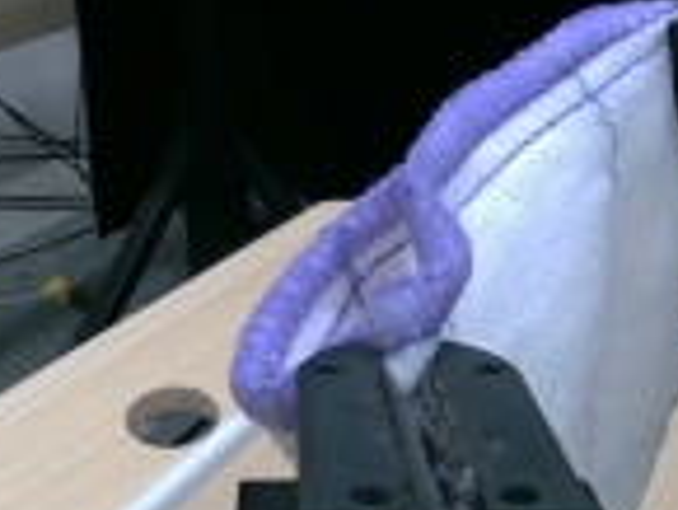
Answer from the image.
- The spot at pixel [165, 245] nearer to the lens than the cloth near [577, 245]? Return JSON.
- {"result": false}
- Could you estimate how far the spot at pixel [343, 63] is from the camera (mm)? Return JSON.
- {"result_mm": 1412}
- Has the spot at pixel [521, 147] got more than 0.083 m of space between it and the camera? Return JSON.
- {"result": true}
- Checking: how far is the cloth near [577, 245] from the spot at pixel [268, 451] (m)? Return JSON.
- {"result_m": 0.386}
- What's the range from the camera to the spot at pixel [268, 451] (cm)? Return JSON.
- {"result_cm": 50.6}
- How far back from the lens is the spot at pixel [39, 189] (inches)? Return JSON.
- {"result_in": 80.0}
